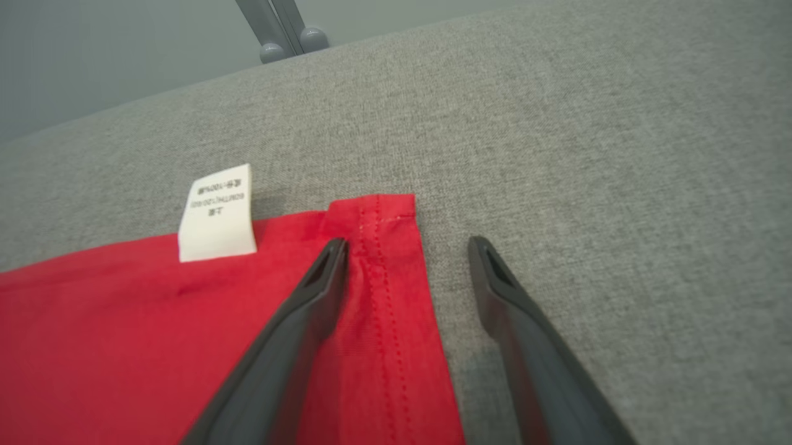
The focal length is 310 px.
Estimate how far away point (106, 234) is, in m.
0.12
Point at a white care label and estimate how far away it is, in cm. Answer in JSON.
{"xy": [215, 229], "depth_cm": 10.3}
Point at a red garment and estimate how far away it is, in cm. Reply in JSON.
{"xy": [130, 325], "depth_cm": 9.9}
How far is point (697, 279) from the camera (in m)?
0.09
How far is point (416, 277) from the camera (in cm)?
9.4
